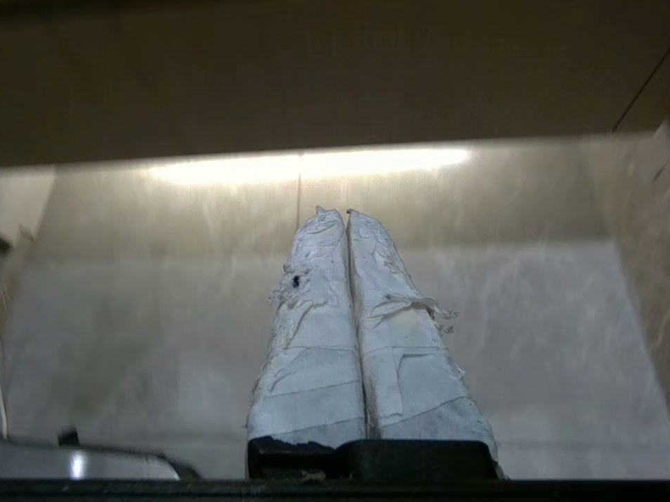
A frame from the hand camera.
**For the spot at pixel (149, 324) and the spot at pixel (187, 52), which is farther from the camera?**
spot at pixel (149, 324)

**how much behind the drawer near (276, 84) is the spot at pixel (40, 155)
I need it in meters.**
0.11

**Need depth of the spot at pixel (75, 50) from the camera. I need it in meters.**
0.52

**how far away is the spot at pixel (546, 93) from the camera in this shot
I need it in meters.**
0.60

